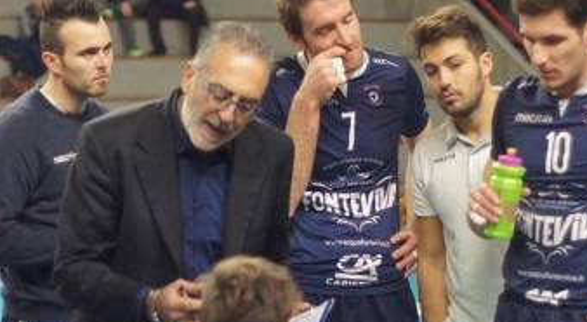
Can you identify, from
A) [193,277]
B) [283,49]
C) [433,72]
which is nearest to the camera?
[193,277]

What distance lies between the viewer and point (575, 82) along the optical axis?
17.5ft

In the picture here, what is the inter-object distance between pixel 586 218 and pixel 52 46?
77.4 inches

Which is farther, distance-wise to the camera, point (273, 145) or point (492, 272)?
point (492, 272)

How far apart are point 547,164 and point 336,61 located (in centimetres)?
87

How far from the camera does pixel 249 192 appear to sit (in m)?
4.80

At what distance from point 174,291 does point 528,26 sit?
1546mm

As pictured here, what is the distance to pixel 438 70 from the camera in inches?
231

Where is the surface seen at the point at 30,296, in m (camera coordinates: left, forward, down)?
(0.92, 5.90, 0.47)

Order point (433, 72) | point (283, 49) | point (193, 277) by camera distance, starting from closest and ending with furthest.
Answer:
point (193, 277)
point (433, 72)
point (283, 49)

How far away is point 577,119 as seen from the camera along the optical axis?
5.30m

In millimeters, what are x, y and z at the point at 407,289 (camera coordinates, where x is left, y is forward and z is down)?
(-416, 6230, 471)

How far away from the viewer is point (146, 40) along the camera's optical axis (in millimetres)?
21856

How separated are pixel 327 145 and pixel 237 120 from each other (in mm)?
1520

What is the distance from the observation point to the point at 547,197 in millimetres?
5330

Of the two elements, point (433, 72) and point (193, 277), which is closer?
point (193, 277)

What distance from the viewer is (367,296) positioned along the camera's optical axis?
6.08 metres

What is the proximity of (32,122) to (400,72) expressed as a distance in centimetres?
136

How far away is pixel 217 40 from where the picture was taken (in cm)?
462

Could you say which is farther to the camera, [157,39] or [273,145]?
[157,39]

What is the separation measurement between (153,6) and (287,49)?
5.87 feet

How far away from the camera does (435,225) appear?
20.1ft

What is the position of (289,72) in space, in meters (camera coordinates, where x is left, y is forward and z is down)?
(0.02, 6.18, -0.32)
